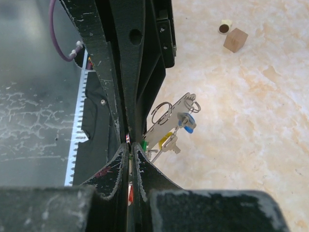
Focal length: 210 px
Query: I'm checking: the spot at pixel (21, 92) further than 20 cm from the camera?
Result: Yep
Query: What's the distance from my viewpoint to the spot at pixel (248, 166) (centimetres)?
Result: 33.7 cm
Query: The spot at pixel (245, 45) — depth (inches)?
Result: 18.0 in
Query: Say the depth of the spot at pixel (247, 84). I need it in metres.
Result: 0.409 m
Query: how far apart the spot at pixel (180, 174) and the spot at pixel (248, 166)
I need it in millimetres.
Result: 106 mm
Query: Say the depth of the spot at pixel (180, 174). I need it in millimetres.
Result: 332 mm
